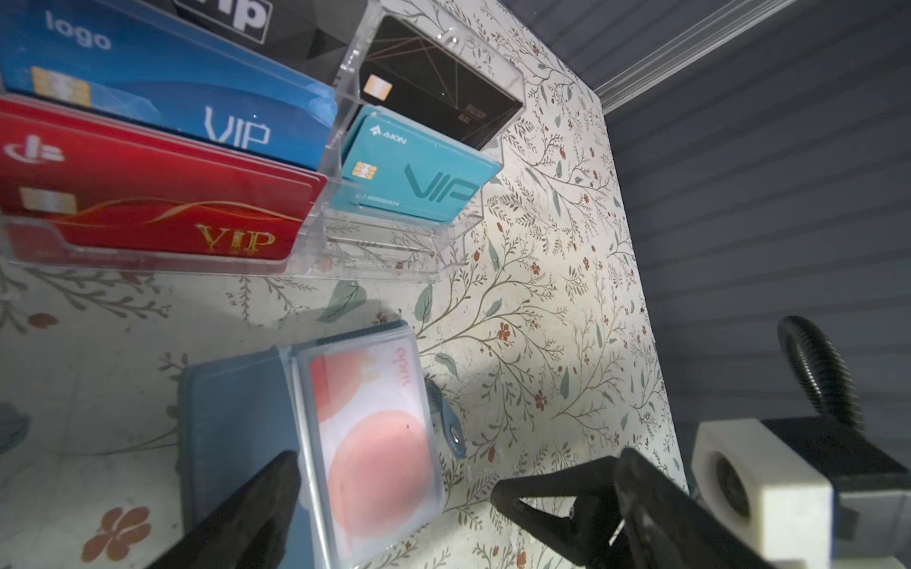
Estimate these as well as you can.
Which side, right or left, should the arm veer to deliberately nudge the blue credit card at column 109, row 56?
1. right
2. left
2. left
If the red credit card at column 128, row 186 slid a bit rightward in the camera's view, would the room between it and the gripper become larger or smaller?
1. larger
2. smaller
2. smaller
